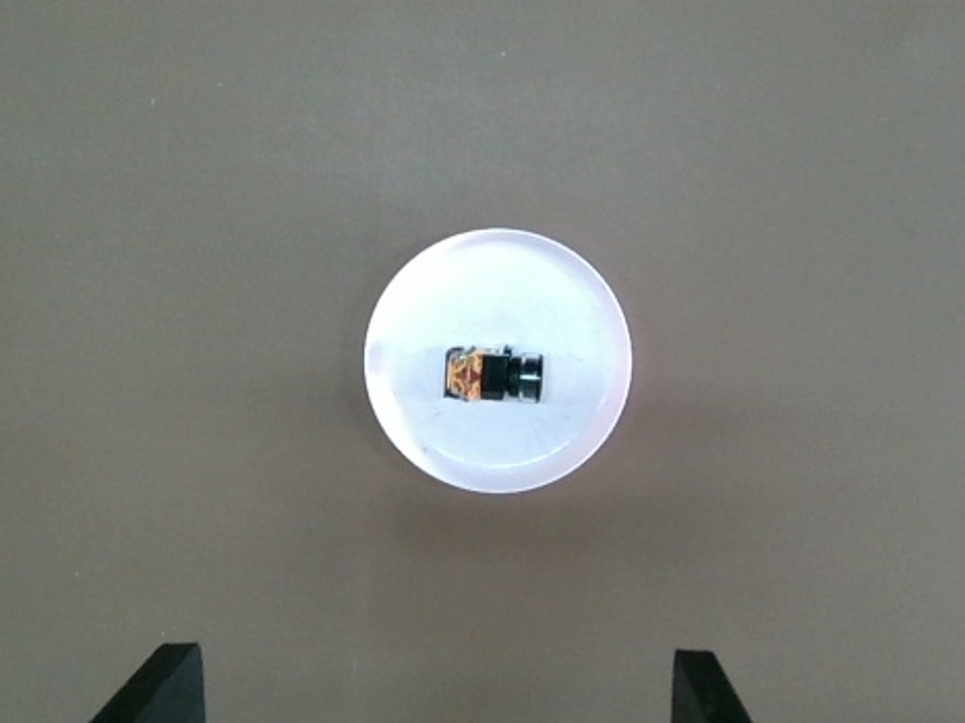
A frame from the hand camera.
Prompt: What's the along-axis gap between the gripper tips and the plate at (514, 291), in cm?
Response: 40.3 centimetres

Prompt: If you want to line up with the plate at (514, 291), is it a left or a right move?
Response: right

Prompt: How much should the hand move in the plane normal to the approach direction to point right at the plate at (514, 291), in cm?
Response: right by 2.6 centimetres and up by 7.4 centimetres

